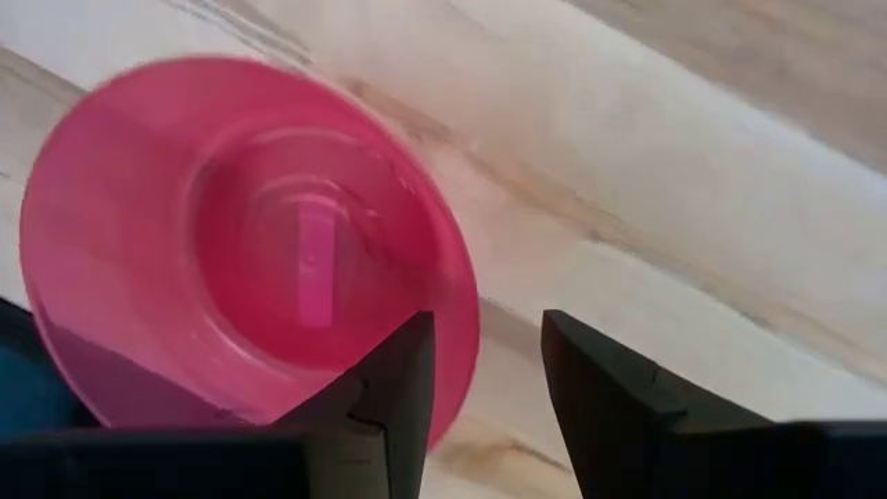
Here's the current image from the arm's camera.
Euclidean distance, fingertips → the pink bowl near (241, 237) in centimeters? 10.3 cm
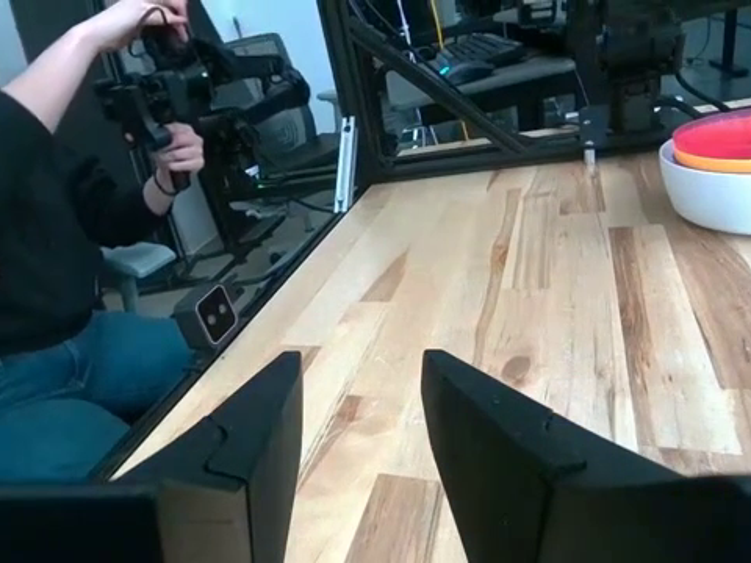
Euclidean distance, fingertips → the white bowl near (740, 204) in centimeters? 43.7 cm
